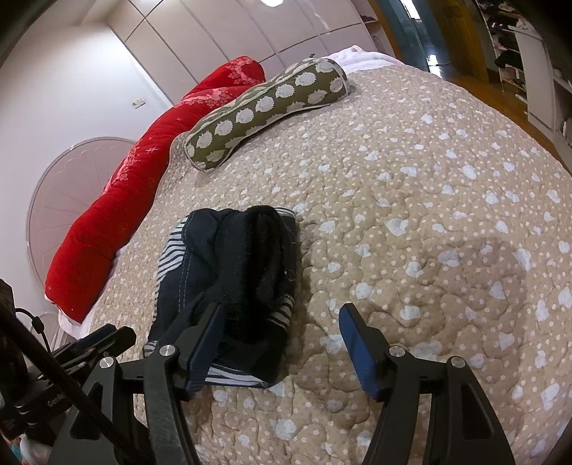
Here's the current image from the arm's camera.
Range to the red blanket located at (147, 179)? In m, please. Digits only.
0.573
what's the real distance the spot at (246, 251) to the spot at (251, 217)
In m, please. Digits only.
0.025
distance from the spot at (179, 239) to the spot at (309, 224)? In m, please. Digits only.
0.120
